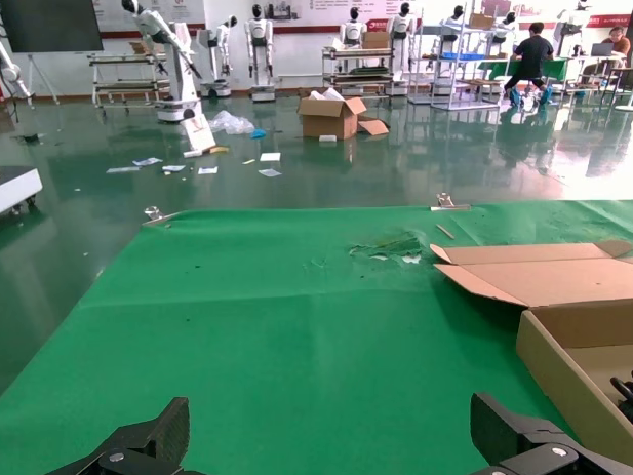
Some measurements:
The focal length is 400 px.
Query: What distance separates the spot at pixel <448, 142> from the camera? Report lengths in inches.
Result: Estimated at 153.3 in.
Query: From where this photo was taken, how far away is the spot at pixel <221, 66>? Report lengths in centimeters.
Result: The camera is 540.4 cm from the spot at pixel <221, 66>.
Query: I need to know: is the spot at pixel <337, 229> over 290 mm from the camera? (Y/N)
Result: Y
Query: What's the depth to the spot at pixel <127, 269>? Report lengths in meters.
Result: I'd say 0.598 m.
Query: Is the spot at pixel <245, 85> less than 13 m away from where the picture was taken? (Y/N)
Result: Y
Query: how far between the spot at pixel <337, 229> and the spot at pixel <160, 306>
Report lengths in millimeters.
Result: Close to 326 mm.
